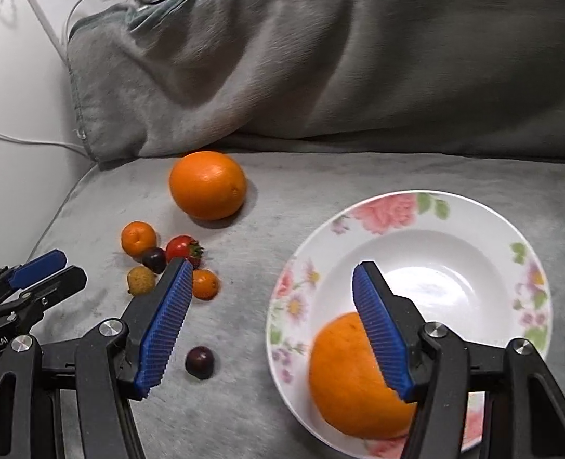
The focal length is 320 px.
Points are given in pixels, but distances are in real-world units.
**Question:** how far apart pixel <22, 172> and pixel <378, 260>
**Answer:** 474 mm

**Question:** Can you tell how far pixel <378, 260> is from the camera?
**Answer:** 223 mm

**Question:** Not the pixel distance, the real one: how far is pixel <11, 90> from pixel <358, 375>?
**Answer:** 515 mm

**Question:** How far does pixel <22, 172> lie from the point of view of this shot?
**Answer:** 349 mm

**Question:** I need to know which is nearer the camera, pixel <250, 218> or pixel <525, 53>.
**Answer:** pixel <525, 53>

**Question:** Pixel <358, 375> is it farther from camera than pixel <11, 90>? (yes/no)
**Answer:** no

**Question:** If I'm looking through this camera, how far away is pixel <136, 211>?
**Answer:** 349 mm

